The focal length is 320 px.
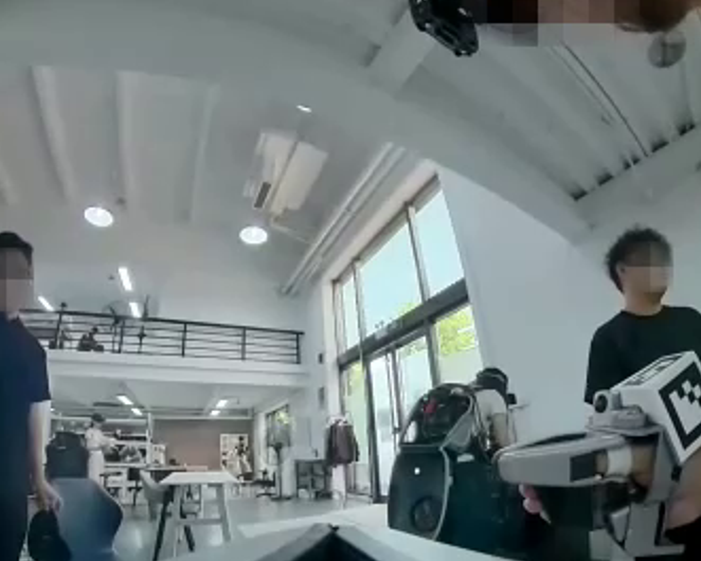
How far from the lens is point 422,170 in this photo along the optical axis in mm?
4528

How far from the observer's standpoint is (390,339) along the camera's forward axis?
480.3cm

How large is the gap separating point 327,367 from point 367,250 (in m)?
2.348

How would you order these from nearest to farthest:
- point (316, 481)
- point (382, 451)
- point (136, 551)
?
point (136, 551) → point (382, 451) → point (316, 481)

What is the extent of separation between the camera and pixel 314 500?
468.2cm

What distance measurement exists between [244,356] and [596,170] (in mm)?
6272

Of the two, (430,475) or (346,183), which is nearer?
(430,475)

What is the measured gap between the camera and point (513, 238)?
2.959 metres

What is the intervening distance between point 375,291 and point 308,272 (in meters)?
1.917

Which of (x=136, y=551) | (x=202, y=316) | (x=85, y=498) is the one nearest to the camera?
(x=85, y=498)

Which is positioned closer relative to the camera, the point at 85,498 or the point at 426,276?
the point at 85,498

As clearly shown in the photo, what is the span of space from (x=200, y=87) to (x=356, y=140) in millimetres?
2499

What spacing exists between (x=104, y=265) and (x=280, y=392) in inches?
199.79

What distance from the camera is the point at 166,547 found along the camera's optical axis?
198.9 centimetres

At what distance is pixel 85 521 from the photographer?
953mm

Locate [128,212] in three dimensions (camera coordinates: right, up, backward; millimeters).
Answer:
(-4743, 1715, -6236)

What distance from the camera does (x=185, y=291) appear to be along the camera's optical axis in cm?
651.6

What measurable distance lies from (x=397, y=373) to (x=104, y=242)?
270.84 inches

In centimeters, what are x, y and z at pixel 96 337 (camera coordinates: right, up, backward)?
(-520.6, -89.6, -538.6)

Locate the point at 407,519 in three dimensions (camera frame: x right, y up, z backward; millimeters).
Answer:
(279, -1041, -1145)

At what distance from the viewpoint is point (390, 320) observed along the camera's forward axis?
501.3 cm

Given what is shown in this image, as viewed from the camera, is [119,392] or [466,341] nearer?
[466,341]

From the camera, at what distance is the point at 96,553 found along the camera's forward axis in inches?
35.26
